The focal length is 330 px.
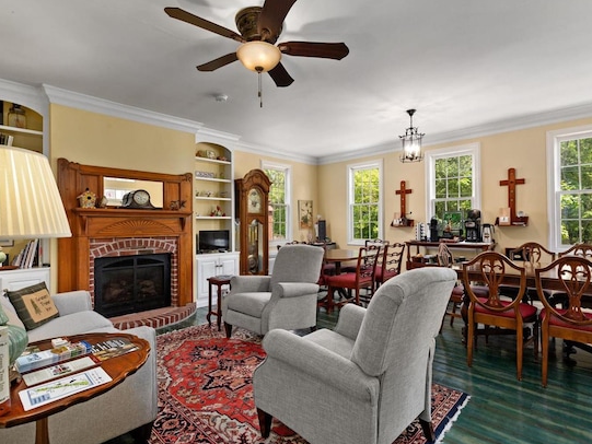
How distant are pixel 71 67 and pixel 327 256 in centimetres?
358

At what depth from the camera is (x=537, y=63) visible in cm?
320

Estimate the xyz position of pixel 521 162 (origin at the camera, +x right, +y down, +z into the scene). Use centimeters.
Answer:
(331, -88, 490)

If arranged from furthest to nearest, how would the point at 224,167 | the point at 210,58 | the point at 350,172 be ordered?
the point at 350,172, the point at 224,167, the point at 210,58

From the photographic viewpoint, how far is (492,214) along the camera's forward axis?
518 cm

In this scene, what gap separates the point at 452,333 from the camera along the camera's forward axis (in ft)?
12.0

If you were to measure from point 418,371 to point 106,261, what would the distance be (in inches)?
151

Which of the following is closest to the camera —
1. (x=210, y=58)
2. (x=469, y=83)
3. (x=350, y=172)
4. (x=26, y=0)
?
(x=26, y=0)

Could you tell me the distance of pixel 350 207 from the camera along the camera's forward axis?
7.14m

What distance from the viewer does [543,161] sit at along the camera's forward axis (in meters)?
4.73

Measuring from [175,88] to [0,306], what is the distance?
3.12m

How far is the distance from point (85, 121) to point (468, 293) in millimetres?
4520

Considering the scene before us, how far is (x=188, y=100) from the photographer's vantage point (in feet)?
13.3

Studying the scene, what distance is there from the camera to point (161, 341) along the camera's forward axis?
346 cm

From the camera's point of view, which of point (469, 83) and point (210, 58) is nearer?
point (210, 58)

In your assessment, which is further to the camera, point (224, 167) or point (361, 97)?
point (224, 167)

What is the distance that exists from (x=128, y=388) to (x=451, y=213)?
5.30 metres

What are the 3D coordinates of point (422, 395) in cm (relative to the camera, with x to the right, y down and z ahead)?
(70, 95, 183)

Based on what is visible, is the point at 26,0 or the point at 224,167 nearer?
the point at 26,0

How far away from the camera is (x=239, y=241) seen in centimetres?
585

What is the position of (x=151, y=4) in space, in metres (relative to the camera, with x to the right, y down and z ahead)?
(-1.01, -1.51, 2.32)

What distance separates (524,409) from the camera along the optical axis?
215cm

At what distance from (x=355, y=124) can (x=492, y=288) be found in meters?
3.16
